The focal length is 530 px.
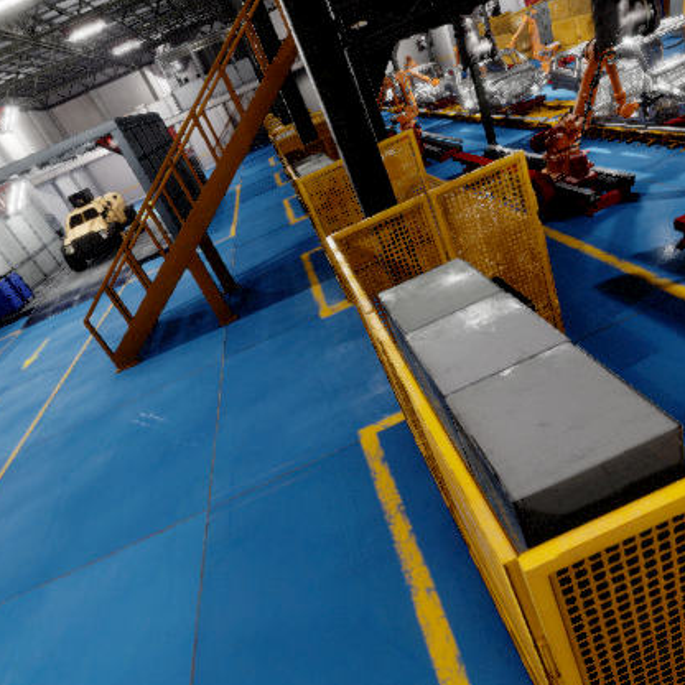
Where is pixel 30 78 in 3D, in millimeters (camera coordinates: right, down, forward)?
(-15441, -13096, 29013)

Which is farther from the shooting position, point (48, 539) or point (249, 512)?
point (48, 539)

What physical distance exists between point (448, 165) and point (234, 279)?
6.87 m

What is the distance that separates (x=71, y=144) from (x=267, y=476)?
1708cm

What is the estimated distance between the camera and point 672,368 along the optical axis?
16.0 feet

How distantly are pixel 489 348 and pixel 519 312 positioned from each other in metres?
0.32

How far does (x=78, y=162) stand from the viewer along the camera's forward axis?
3385cm

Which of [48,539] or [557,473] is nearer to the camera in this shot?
[557,473]

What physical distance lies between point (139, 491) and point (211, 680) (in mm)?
3375

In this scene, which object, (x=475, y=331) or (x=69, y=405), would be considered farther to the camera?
(x=69, y=405)

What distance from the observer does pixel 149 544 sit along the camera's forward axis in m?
5.93

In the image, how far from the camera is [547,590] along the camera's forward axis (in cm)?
140

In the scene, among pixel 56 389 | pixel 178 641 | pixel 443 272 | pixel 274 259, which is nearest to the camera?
pixel 443 272

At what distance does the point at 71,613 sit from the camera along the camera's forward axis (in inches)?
216

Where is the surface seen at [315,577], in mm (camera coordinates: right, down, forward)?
(-223, 2079, 4539)

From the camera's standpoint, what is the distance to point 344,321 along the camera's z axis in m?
8.93

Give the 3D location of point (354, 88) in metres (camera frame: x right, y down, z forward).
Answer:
(0.18, -2.95, 6.41)

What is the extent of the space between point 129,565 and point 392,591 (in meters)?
3.20

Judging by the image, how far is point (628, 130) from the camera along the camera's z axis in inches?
428

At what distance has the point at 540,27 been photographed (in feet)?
85.9

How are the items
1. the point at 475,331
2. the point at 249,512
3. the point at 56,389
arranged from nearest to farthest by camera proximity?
the point at 475,331 → the point at 249,512 → the point at 56,389

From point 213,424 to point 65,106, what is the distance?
145 ft

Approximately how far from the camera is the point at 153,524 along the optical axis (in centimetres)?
622
